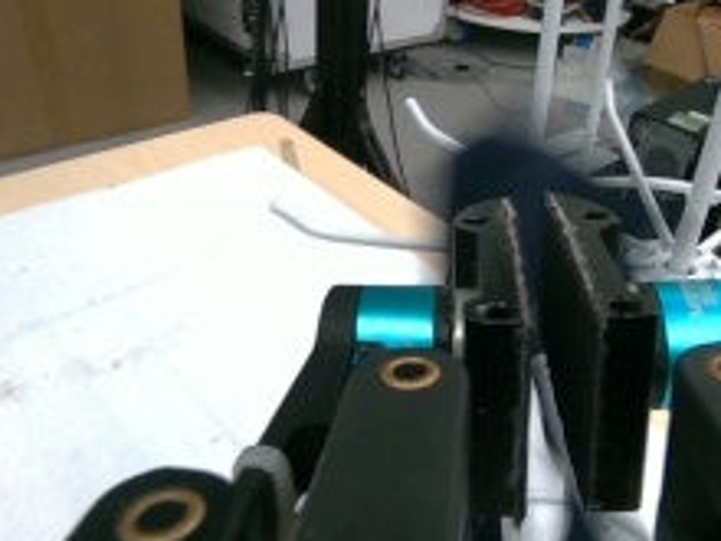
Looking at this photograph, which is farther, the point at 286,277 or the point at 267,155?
the point at 267,155

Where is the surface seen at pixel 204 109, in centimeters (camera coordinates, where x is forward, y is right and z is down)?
(234.1, -48.9, -51.7)

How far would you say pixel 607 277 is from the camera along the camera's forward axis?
0.085m

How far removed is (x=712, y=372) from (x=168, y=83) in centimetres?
231.7

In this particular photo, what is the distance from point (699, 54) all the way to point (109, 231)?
2377mm

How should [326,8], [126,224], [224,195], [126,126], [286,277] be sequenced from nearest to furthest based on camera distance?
[286,277], [126,224], [224,195], [326,8], [126,126]

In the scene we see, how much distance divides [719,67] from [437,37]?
112.9 centimetres

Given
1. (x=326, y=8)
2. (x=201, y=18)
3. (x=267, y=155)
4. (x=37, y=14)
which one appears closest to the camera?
(x=267, y=155)

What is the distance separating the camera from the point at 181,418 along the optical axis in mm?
407

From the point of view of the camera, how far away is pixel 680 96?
1584 millimetres

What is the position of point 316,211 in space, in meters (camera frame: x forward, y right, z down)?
(0.578, -0.033, -0.048)

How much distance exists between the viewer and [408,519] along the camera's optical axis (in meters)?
0.053

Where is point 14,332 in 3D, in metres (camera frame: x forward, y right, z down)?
(0.460, -0.205, 0.036)

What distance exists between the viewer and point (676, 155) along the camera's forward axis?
4.750 ft

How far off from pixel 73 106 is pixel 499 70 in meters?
1.542

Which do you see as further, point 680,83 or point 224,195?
point 680,83

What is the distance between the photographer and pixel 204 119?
230.3 cm

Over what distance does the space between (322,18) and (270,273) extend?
3.465 feet

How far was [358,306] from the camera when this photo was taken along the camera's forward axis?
3.52 inches

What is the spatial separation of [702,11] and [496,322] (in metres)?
2.877

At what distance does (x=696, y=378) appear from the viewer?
0.064 metres

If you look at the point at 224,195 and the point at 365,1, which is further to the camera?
the point at 365,1

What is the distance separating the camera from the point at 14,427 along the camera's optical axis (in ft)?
1.314
